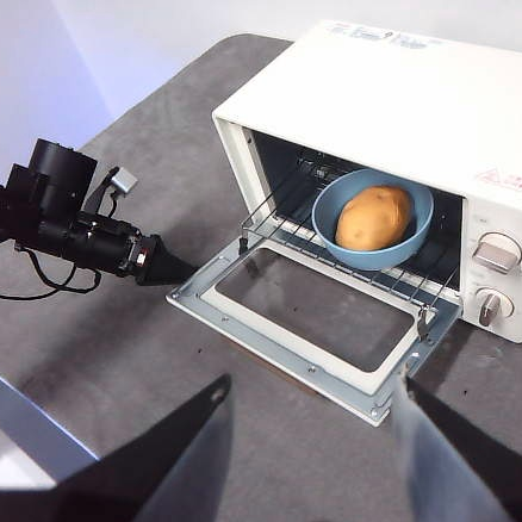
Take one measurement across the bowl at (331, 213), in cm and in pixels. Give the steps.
Physical span: about 11.7 cm
Opposite edges: (313, 203), (425, 238)
Span in the image = sqrt((425 - 313)^2 + (238 - 203)^2) = 117 px
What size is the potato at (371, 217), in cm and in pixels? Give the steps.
Physical span: about 6.8 cm
Opposite edges: (340, 215), (409, 220)
Span in the image = sqrt((409 - 340)^2 + (220 - 215)^2) = 69 px
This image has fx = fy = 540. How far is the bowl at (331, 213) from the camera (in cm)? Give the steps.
Depth = focal length * physical span / span in the image = 540 * 11.7 / 117 = 54.0 cm
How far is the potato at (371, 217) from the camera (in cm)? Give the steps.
Depth = focal length * physical span / span in the image = 540 * 6.8 / 69 = 53.2 cm
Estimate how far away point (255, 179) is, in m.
0.620
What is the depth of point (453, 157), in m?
0.454
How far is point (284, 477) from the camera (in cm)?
51.8
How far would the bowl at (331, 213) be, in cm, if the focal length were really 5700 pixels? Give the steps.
Depth = focal length * physical span / span in the image = 5700 * 11.7 / 117 = 570.0 cm
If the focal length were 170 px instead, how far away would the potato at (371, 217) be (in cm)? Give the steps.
Depth = focal length * physical span / span in the image = 170 * 6.8 / 69 = 16.8 cm
